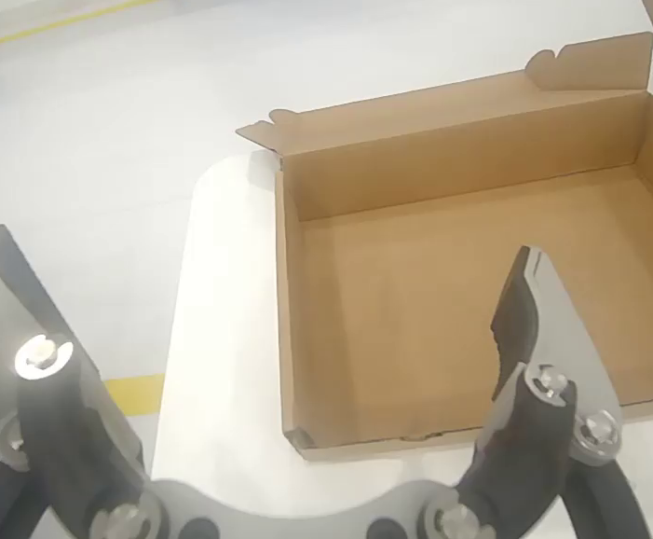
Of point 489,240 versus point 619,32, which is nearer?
point 489,240

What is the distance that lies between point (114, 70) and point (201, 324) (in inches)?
91.98

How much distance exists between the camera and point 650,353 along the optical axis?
303 mm

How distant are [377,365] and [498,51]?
180.7 cm

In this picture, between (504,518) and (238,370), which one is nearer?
(504,518)

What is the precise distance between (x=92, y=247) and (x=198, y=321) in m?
1.302

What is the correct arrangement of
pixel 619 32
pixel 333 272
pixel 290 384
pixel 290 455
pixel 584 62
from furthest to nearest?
1. pixel 619 32
2. pixel 584 62
3. pixel 333 272
4. pixel 290 455
5. pixel 290 384

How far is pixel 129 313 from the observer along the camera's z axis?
1302 millimetres

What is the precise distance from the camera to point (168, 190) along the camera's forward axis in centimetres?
157.9

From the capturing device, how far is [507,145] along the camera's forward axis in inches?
14.93

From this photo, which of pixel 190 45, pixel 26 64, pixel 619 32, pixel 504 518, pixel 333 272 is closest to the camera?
pixel 504 518

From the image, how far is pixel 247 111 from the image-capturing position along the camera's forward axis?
69.72 inches

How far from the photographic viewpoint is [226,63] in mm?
2025

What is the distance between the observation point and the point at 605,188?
38.3 cm

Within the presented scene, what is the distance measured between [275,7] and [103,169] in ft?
4.340

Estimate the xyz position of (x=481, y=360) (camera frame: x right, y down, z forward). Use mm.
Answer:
(106, 62, 319)

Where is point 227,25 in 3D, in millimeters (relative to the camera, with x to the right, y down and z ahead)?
(-526, -1303, 2250)

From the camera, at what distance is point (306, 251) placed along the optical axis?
15.53 inches

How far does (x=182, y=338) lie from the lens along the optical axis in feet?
1.211

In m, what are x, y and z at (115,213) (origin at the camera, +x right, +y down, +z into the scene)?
(-0.764, -0.201, 1.554)

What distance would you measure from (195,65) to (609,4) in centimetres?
186.1

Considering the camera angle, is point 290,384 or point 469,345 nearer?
point 290,384

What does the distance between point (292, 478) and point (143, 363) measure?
40.49 inches
